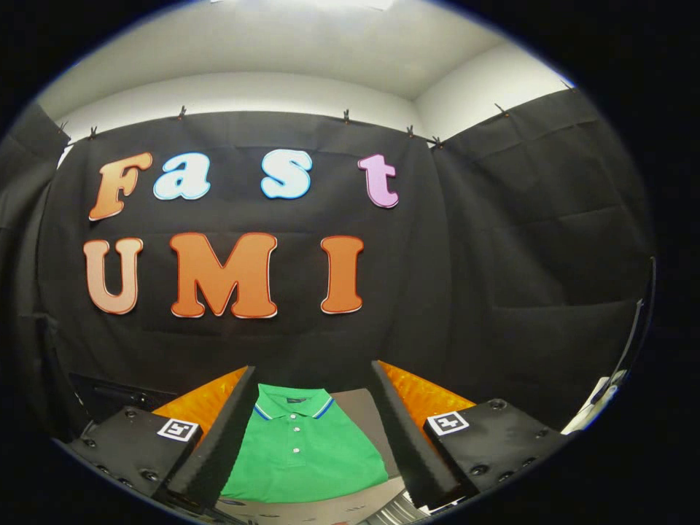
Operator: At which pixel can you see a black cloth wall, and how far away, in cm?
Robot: (495,292), 85.2 centimeters
